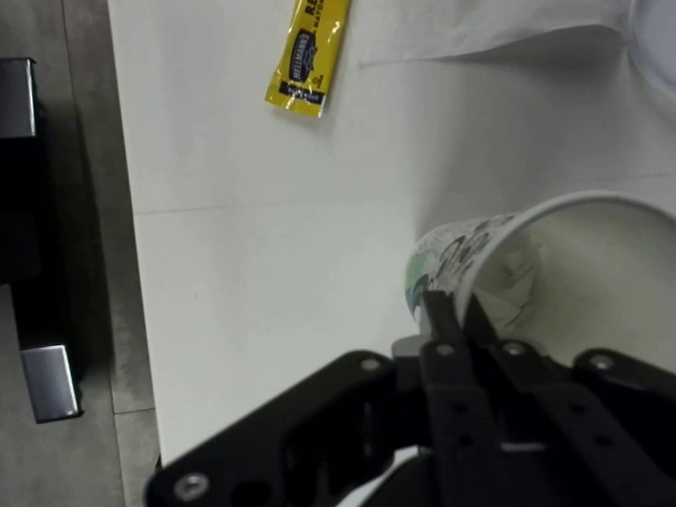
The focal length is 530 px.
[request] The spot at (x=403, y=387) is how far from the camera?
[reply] 12.1cm
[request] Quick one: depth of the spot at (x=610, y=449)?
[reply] 8.5cm
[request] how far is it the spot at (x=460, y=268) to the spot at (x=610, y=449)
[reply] 8.4cm
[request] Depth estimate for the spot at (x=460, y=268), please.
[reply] 16.4cm
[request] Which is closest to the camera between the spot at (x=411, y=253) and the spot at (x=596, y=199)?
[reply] The spot at (x=596, y=199)
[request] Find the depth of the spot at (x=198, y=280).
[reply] 27.3cm
